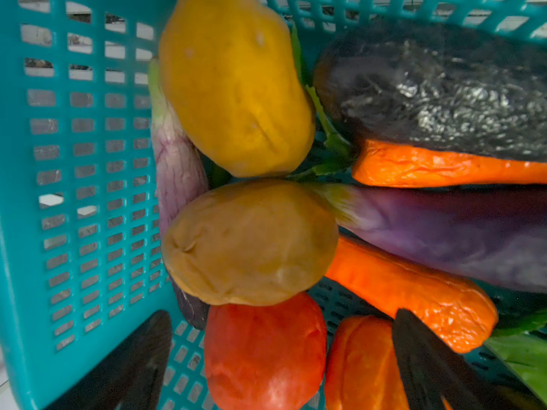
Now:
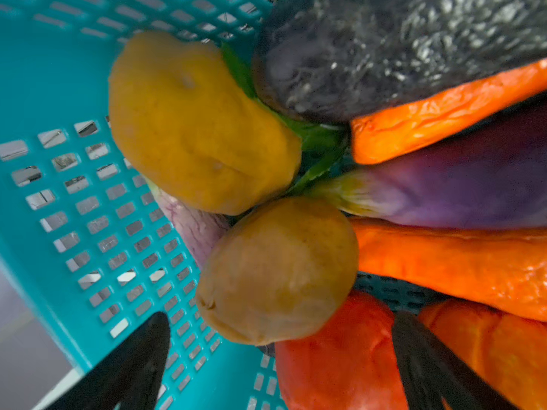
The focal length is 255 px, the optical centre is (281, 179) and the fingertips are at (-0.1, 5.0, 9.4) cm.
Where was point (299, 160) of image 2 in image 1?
[305, 156]
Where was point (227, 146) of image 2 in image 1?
[268, 112]
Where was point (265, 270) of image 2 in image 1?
[269, 232]
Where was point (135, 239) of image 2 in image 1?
[110, 158]
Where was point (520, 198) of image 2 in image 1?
[462, 249]
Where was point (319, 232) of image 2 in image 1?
[320, 218]
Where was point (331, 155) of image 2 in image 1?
[335, 163]
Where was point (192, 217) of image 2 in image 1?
[181, 162]
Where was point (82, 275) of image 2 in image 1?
[44, 169]
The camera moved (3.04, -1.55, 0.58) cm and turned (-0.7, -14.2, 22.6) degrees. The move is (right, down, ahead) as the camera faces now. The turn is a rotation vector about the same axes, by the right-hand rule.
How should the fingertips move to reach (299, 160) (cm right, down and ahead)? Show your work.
Match in image 1: (305, 156)
Lens distortion: small
Without the rotation = (305, 156) rotated by (0.7, 14.2, -22.6) degrees = (358, 131)
Parallax in x = 358 − 299 = 59 px
Pixels from centre = 358 − 281 = 77 px
Depth = (focal length × move right − pixels from centre × move ahead) ÷ parallax = (255 × 3.04 − 77 × 0.58) ÷ 59 = (775.2 − 44.66) ÷ 59 = 730.54 ÷ 59 = 12.4 cm
Right of the camera = (x − centre x) × depth ÷ focal length = (299 − 281) × 12.4 ÷ 255 = 0.9 cm
Down from the camera = (y − centre y) × depth ÷ focal length = (160 − 179) × 12.4 ÷ 255 = -0.9 cm
Offset = (right, down, depth) − fingertips = (0.9, -0.9, 12.4) − (-0.1, 5.0, 9.4) = (1.0, -5.9, 3.0) cm
Between the fingers? no
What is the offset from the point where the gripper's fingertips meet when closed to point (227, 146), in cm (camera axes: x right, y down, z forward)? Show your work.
Match in image 1: (268, 112)
Lens distortion: small
Without the rotation = (268, 112) rotated by (0.7, 14.2, -22.6) degrees = (304, 106)
Parallax in x = 304 − 227 = 77 px
Pixels from centre = 304 − 281 = 23 px
Depth = (focal length × move right − pixels from centre × move ahead) ÷ parallax = (255 × 3.04 − 23 × 0.58) ÷ 77 = (775.2 − 13.34) ÷ 77 = 761.86 ÷ 77 = 9.9 cm
Right of the camera = (x − centre x) × depth ÷ focal length = (227 − 281) × 9.9 ÷ 255 = -2.1 cm
Down from the camera = (y − centre y) × depth ÷ focal length = (146 − 179) × 9.9 ÷ 255 = -1.3 cm
Offset = (right, down, depth) − fingertips = (-2.1, -1.3, 9.9) − (-0.1, 5.0, 9.4) = (-2.0, -6.3, 0.5) cm
Between the fingers? no
